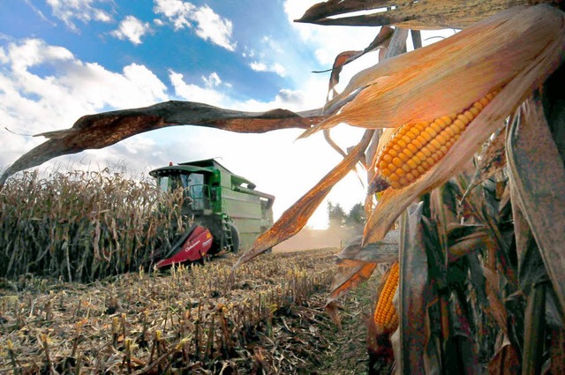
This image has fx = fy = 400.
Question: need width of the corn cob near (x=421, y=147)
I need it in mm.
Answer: approximately 41 mm

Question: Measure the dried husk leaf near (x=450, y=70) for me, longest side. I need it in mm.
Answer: approximately 238 mm

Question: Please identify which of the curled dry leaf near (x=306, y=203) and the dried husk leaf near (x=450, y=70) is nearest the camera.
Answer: the dried husk leaf

